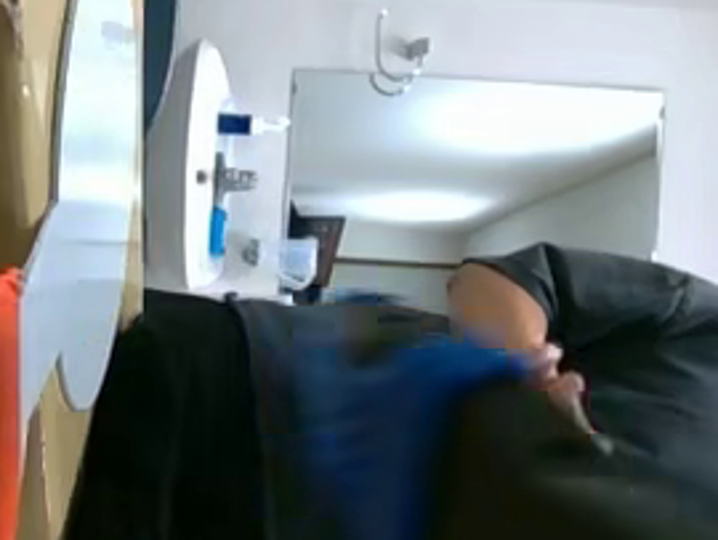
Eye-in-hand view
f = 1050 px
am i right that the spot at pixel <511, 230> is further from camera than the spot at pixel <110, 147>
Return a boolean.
true
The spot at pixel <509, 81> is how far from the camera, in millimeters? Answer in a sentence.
The camera's distance to the spot at pixel <509, 81> comes out to 2624 mm.
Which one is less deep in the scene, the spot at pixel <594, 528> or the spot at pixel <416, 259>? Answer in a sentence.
In this photo, of the spot at pixel <594, 528> and the spot at pixel <416, 259>, the one closer to the camera is the spot at pixel <594, 528>.
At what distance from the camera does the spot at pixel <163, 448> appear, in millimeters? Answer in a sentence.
The spot at pixel <163, 448> is at a depth of 174 mm.
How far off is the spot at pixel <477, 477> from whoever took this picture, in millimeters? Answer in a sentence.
The image puts the spot at pixel <477, 477> at a depth of 109 mm.
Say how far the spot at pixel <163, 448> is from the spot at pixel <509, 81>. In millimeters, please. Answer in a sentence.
distance from the spot at pixel <163, 448> to the spot at pixel <509, 81> is roughly 2528 mm
